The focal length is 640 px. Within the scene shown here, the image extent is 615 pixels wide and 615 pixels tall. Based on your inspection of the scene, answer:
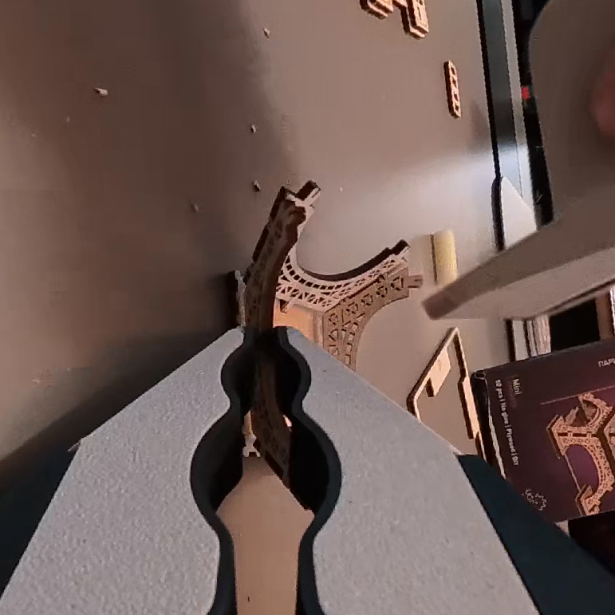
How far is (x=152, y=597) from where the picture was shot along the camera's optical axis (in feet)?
0.22

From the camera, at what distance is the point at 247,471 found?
158 millimetres

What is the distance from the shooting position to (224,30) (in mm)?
181

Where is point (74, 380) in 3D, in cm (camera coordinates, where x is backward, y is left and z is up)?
(-11.3, 4.3, -1.4)

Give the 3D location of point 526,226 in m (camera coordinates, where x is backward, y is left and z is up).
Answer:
(-0.585, -0.185, 0.063)

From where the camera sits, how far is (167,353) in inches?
5.40

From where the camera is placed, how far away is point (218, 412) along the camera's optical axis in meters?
0.10

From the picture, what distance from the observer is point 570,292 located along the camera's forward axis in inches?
5.98

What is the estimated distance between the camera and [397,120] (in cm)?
30.5

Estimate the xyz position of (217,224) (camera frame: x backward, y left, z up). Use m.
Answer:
(-0.164, 0.024, 0.019)

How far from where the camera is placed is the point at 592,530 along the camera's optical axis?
5.539ft

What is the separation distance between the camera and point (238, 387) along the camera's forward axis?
0.12m
